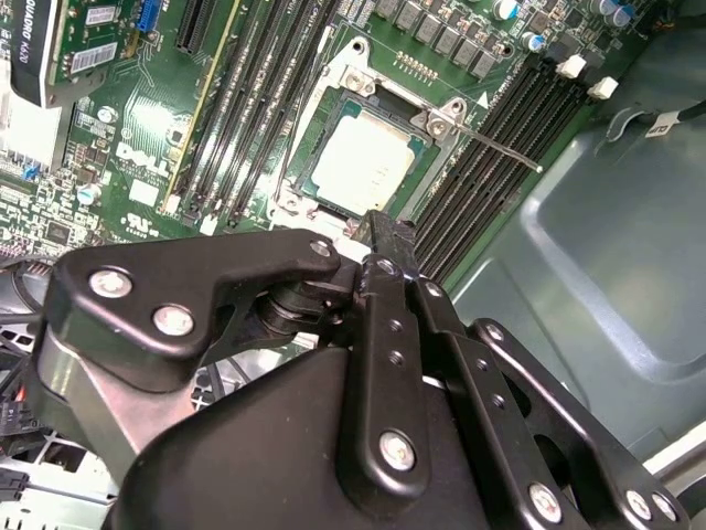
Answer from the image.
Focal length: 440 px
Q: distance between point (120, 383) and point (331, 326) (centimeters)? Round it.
6 cm.
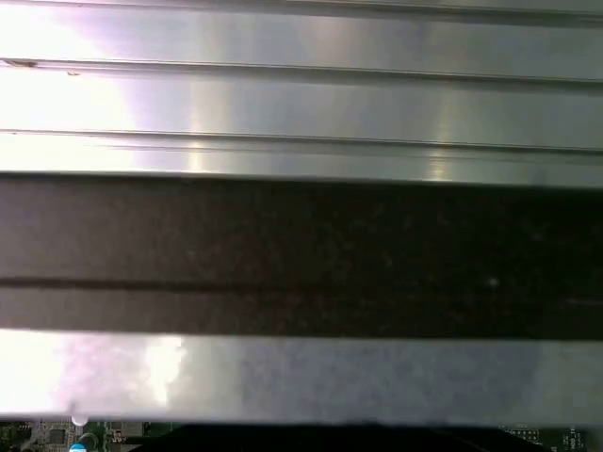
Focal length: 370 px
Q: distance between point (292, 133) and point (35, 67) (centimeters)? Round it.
15 cm.
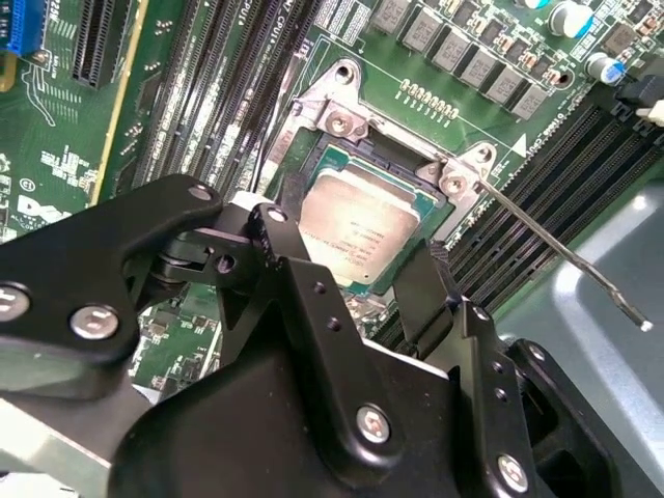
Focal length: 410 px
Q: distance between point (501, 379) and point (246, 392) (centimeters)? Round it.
6 cm.
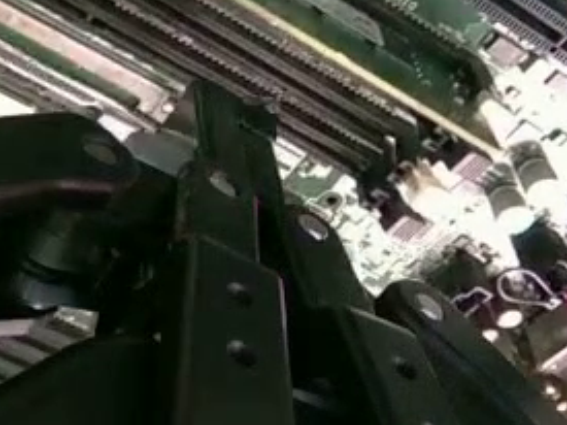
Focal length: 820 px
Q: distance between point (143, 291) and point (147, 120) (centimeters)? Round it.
8 cm.
